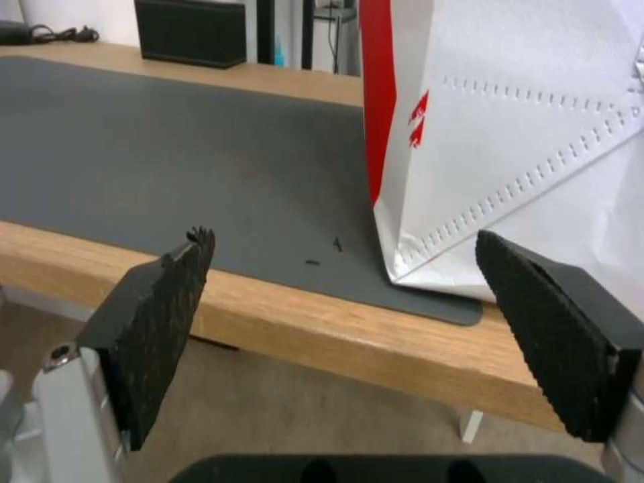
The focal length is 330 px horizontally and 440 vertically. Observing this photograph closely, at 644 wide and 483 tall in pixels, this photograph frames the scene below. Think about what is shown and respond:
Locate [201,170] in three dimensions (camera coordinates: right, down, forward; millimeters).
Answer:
(-136, -60, 364)

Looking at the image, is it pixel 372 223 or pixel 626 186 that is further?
pixel 372 223

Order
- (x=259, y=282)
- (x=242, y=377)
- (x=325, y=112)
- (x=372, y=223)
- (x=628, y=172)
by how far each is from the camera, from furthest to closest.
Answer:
(x=242, y=377)
(x=325, y=112)
(x=372, y=223)
(x=259, y=282)
(x=628, y=172)

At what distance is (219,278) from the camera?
255mm

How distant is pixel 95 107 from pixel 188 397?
87.8 cm

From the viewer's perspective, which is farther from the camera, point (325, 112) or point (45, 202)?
point (325, 112)

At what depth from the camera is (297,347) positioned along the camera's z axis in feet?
0.79

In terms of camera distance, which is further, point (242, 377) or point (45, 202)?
point (242, 377)

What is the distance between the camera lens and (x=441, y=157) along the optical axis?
0.21m

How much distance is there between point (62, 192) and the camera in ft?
1.02

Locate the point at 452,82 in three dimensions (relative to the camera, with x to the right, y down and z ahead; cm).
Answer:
(7.7, -7.2, 19.5)

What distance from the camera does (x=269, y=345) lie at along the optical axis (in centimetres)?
24.7

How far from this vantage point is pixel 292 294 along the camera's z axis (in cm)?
24.9

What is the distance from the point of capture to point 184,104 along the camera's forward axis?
0.51 metres

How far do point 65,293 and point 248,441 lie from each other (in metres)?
0.92

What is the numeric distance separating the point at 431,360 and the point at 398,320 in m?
0.03

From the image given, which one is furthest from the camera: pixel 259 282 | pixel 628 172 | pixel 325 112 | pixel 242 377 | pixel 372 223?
pixel 242 377

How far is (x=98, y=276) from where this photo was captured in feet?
0.83

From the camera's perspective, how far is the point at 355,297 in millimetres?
250

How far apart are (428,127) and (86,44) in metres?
0.96

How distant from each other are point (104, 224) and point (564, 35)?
13.67 inches

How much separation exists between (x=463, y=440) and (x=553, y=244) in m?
1.02

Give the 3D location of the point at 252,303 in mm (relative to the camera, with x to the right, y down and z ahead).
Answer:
(-52, 34, 242)
